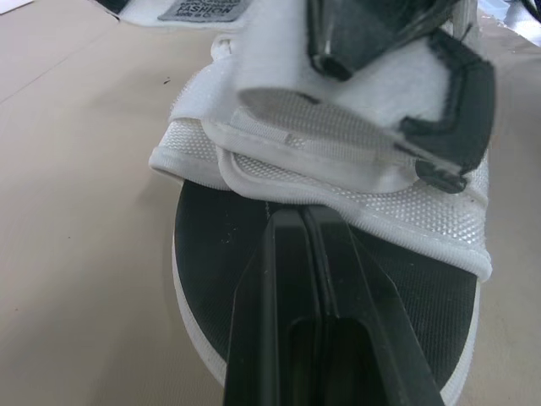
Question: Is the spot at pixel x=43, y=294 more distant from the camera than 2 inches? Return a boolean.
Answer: true

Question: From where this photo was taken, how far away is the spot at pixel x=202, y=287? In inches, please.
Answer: 3.8 inches

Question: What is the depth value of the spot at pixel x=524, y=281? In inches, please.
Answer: 4.0 inches

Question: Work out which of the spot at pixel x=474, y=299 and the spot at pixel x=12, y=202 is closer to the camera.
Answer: the spot at pixel x=474, y=299

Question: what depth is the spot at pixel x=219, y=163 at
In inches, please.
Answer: 4.0 inches

